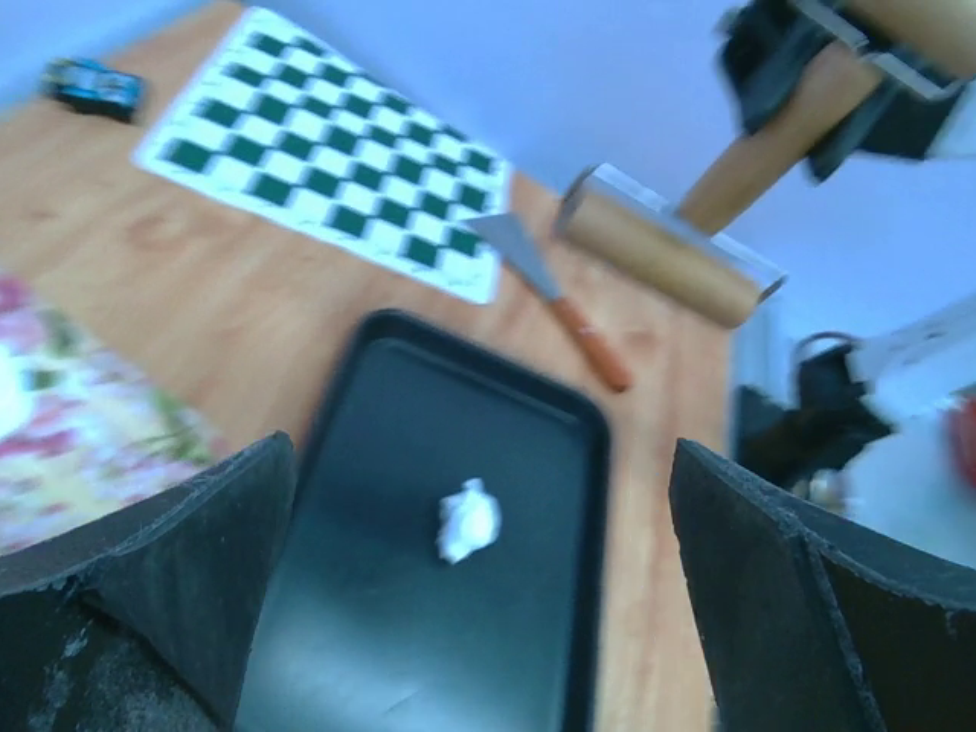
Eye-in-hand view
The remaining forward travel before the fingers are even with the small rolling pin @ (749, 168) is 0.170 meters.
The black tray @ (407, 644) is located 0.320 meters from the end effector's fingertips.
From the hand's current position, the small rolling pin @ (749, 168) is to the right.
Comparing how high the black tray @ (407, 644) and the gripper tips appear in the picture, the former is lower.
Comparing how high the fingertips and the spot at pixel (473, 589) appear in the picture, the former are higher.
